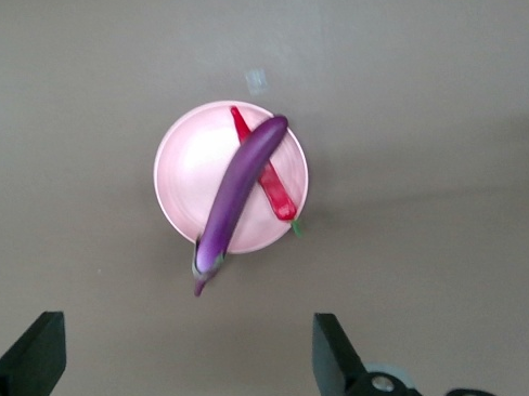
Determine if the end effector, advanced 60 cm along its pointing direction, would still be short of the red chili pepper. no
How far does the hand have to reach forward to get level with the pink plate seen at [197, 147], in cm? 39.9
Fingertips to the purple eggplant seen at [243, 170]: how far, in cm? 35.0
Is the robot's tool lined up with the pink plate, allowing 4 cm of error? no
